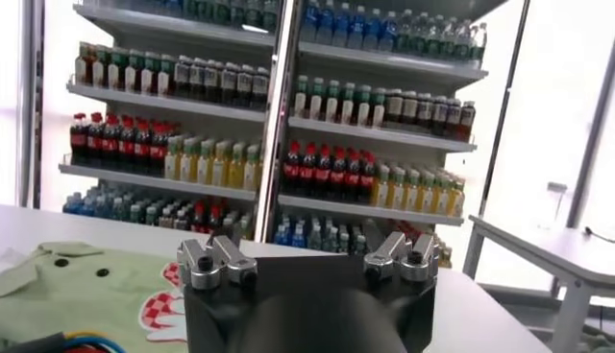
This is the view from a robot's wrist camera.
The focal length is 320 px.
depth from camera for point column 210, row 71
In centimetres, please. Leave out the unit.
143.5

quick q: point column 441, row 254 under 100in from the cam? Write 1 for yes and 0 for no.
1

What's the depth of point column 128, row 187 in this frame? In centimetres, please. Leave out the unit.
168.9

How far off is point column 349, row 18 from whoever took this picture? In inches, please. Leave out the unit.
57.8

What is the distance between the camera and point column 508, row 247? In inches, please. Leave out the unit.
44.1

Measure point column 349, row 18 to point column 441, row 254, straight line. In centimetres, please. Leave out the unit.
119.8

